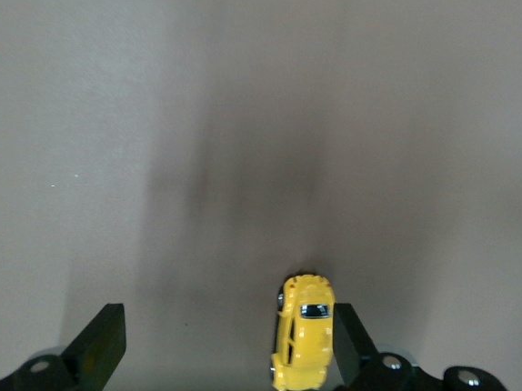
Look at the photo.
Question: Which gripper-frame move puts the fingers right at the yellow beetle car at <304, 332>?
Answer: The move is 5.2 cm to the right, 7.2 cm down and 11.1 cm forward.

